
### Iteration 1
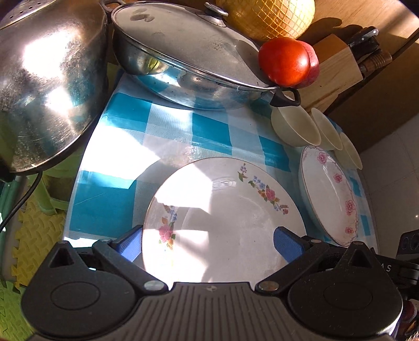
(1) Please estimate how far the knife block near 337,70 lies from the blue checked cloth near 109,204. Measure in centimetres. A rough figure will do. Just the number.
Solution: 48
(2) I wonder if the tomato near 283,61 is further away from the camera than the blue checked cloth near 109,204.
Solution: Yes.

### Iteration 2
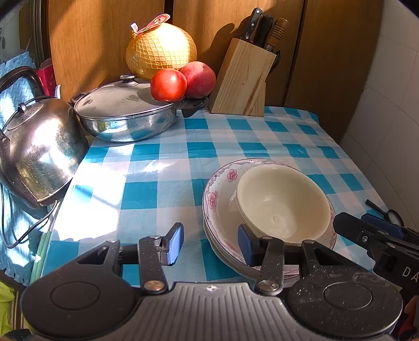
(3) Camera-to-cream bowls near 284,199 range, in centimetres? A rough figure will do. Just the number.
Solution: 25
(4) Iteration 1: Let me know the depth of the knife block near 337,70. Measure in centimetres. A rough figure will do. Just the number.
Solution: 31
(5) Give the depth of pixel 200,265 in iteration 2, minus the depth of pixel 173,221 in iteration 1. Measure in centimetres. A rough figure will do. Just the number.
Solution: 7
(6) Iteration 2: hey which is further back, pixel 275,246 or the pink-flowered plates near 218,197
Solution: pink-flowered plates near 218,197
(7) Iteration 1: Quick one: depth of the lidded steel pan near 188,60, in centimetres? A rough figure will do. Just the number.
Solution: 16
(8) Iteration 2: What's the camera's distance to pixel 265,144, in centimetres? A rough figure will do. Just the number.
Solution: 43
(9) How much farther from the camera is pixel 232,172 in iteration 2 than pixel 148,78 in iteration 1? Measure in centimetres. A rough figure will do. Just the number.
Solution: 10
